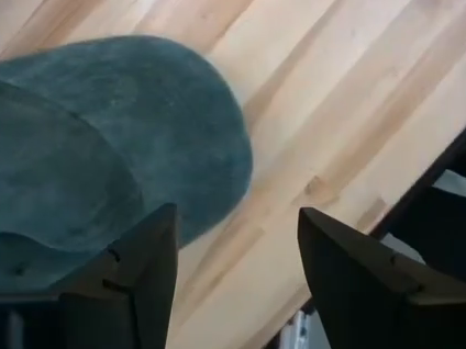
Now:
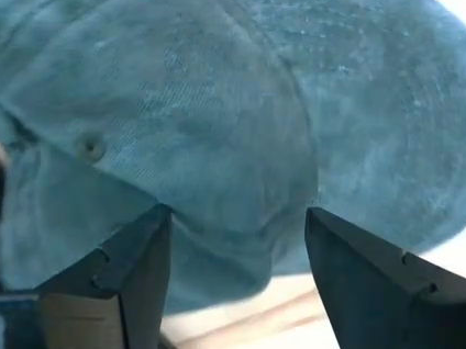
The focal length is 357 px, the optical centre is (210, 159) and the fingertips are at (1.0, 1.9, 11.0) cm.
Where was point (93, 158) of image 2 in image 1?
out of view
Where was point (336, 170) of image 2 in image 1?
[141, 164]
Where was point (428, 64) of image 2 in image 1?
[167, 78]
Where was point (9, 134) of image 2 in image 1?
out of view
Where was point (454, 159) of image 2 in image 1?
[212, 125]
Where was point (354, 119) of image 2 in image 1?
[135, 128]
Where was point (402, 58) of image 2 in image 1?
[150, 81]
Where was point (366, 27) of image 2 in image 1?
[119, 72]
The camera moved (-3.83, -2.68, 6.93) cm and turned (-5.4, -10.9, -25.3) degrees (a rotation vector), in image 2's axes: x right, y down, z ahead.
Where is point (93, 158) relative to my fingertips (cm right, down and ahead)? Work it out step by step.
Same point in image 1: out of view, so can't triangulate
Depth: about 12.1 cm
Right of the camera = (x - centre x) * depth / focal length = (93 - 210) * 12.1 / 357 = -4.0 cm
Down from the camera = (y - centre y) * depth / focal length = (158 - 159) * 12.1 / 357 = 0.0 cm
From the fingertips = (right, down, depth) - fingertips = (-4.0, 0.0, 12.1) - (1.0, 1.9, 11.0) = (-5.0, -1.9, 1.1) cm
Between the fingers? no
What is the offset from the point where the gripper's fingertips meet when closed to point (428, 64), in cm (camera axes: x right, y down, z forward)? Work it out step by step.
Same point in image 1: (167, 78)
Lens distortion: small
With the camera's turn undone = (167, 78) rotated by (5.4, 10.9, 25.3) degrees = (280, 46)
Disparity in x = 280 - 428 = -148 px
Pixels from centre = 280 - 210 = 70 px
Depth = (focal length * move right - pixels from centre * move ahead) / disparity = (357 * (-3.83) - 70 * 6.93) / (-148) = (-1367.31 - 485.1) / (-148) = -1852.41 / (-148) = 12.5 cm
Right of the camera = (x - centre x) * depth / focal length = (428 - 210) * 12.5 / 357 = 7.6 cm
Down from the camera = (y - centre y) * depth / focal length = (64 - 159) * 12.5 / 357 = -3.3 cm
From the fingertips = (right, down, depth) - fingertips = (7.6, -3.3, 12.5) - (1.0, 1.9, 11.0) = (6.6, -5.2, 1.5) cm
Between the fingers? no
